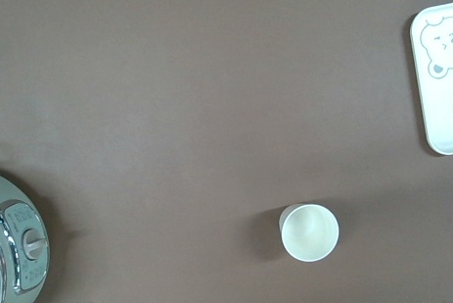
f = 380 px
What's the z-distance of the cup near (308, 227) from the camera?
Around 53 cm.

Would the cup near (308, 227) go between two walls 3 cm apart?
No.

